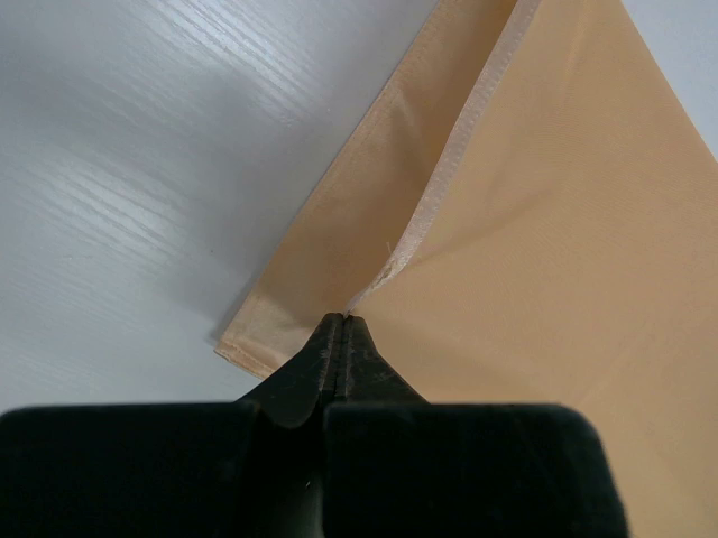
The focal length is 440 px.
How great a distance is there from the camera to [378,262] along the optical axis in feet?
0.744

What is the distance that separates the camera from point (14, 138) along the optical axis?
0.165 m

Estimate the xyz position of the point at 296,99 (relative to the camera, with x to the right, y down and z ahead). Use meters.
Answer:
(-0.028, -0.076, 0.188)

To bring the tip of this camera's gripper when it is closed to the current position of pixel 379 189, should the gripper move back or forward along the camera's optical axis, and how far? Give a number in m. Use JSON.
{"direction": "forward", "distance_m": 0.063}

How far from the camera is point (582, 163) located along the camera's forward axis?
0.792 feet

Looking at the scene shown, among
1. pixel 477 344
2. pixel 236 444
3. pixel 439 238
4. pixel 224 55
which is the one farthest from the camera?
pixel 477 344

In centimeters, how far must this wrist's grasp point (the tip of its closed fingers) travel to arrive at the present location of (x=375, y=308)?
8.5

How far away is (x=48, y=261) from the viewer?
185 millimetres

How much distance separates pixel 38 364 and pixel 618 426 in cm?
38.0

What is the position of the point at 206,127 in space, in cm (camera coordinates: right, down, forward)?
(-6.5, -6.2, 18.3)

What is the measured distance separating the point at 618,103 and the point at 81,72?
10.02 inches

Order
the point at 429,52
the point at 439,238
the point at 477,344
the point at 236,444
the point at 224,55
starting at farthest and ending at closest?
the point at 477,344 → the point at 439,238 → the point at 429,52 → the point at 224,55 → the point at 236,444

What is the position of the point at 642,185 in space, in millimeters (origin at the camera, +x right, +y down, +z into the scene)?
(166, -53, 257)

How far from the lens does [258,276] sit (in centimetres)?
21.3

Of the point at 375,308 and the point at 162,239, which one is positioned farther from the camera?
the point at 375,308

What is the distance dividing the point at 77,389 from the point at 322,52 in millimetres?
193

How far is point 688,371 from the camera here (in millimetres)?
331

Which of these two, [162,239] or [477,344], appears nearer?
[162,239]

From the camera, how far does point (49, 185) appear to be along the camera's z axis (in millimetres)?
175

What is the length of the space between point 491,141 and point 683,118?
122 mm

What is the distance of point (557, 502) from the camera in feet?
0.097

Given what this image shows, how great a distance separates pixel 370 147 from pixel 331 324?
0.105 meters

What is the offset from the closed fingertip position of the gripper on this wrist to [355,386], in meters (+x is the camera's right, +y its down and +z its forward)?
(0.004, 0.005, -0.064)

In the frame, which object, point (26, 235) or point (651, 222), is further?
point (651, 222)

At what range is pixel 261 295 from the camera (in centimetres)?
21.6

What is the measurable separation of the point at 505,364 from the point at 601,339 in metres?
0.077

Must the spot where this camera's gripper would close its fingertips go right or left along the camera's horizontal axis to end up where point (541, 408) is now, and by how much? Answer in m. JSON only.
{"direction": "right", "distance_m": 0.020}
